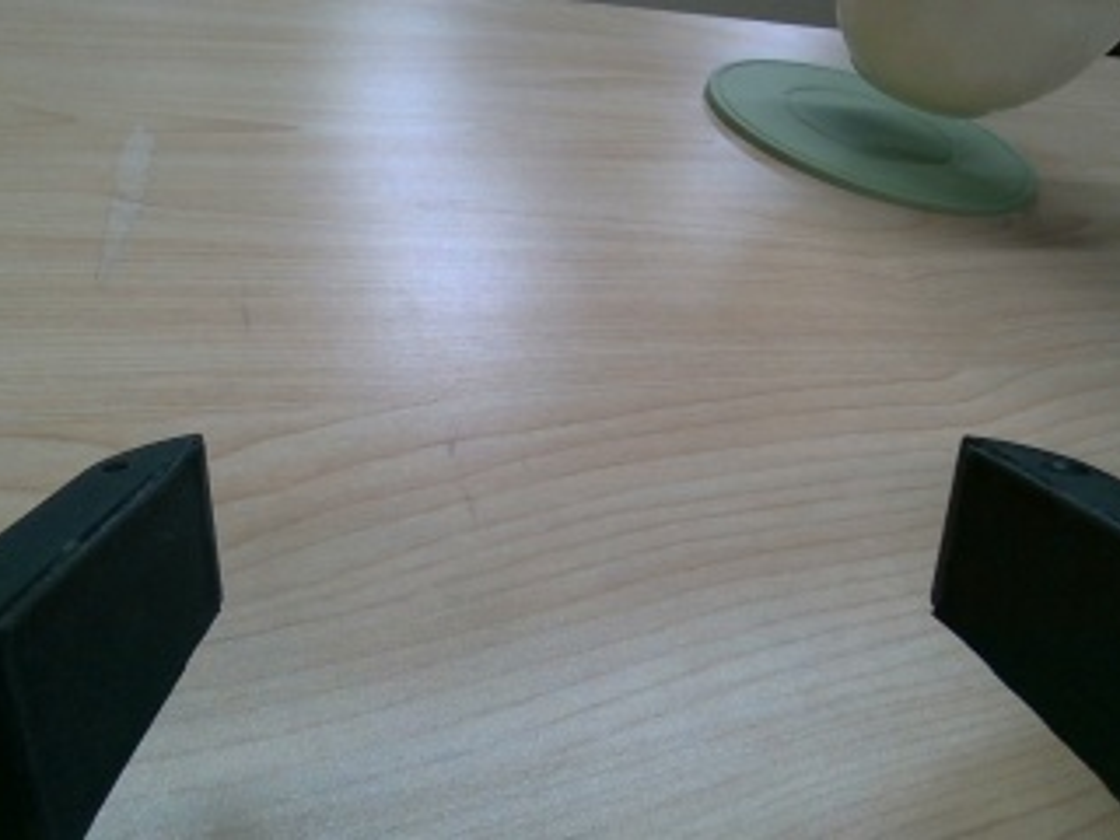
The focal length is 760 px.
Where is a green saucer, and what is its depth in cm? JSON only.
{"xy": [883, 141], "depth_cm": 35.6}
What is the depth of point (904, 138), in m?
0.364
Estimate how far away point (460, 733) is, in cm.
12.8
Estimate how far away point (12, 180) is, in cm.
22.2
